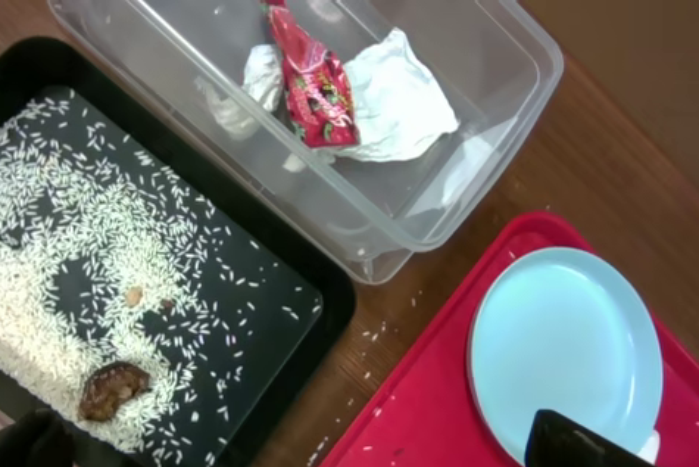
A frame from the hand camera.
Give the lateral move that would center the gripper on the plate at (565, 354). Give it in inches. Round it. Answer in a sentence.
The off-center distance of the plate at (565, 354) from the gripper centerline is 9 in to the right.
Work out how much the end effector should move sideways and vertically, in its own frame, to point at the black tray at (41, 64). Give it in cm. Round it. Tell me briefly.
Go 17 cm to the left and 5 cm up.
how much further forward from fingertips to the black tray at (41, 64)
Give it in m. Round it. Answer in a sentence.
The black tray at (41, 64) lies ahead of the gripper tips, along the gripper axis, by 0.26 m.
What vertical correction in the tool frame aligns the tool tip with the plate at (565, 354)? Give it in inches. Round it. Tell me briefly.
Move 7 in down.
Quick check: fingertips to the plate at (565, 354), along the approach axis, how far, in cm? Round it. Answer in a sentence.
The plate at (565, 354) lies ahead of the gripper tips, along the gripper axis, by 25 cm.
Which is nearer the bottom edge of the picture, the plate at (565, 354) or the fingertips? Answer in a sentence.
The fingertips are closer to the bottom edge than the plate at (565, 354).
